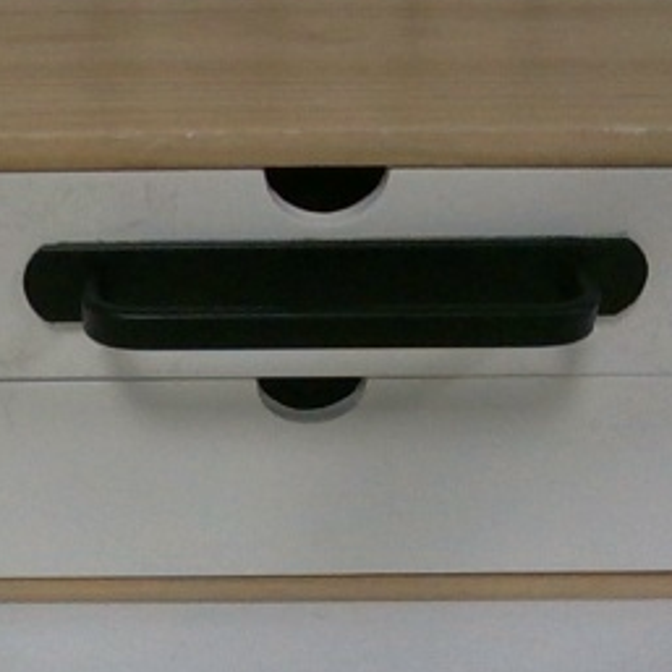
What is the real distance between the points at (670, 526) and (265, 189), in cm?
20.3
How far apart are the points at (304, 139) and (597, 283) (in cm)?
10.5
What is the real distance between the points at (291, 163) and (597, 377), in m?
0.135
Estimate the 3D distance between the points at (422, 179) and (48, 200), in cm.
11.9
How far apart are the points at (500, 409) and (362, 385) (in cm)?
5.3
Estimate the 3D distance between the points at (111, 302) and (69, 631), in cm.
15.8
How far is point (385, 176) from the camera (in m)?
0.323
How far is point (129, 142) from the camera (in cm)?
31.8
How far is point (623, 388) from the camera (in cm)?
35.8
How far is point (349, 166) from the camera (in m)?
0.317
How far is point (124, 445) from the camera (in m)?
0.379
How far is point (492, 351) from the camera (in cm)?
35.8
